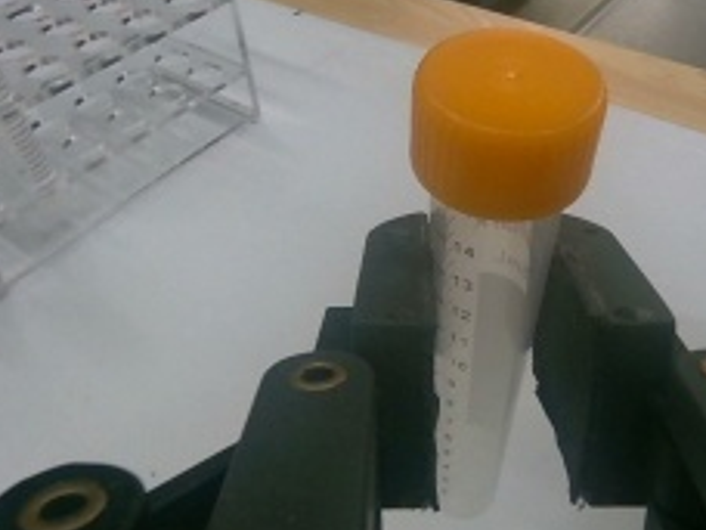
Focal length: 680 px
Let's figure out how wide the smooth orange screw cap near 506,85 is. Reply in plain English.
To fit around the smooth orange screw cap near 506,85, the fingers should spread 0.8 inches.

